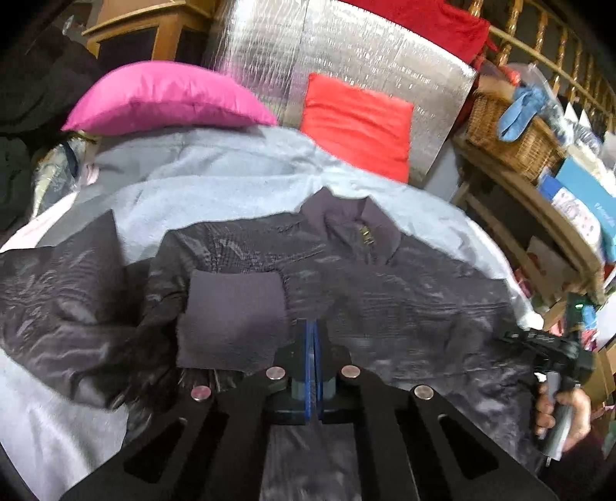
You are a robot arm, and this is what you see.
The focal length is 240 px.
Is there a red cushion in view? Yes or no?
yes
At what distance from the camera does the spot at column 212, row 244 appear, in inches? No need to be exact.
9
